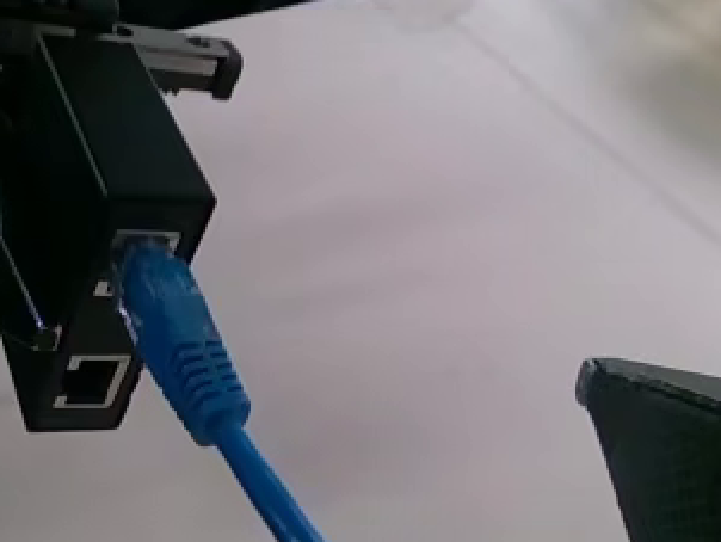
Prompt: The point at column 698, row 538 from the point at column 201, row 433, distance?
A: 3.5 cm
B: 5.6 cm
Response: B

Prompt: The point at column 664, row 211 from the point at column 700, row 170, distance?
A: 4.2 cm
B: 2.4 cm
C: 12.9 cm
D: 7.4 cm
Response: A

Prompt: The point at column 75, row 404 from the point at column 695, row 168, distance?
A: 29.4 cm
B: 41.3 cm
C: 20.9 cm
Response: B

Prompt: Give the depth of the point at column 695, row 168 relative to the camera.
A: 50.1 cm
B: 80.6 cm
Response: A

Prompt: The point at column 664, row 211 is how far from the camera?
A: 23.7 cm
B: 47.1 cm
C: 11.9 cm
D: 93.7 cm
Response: B

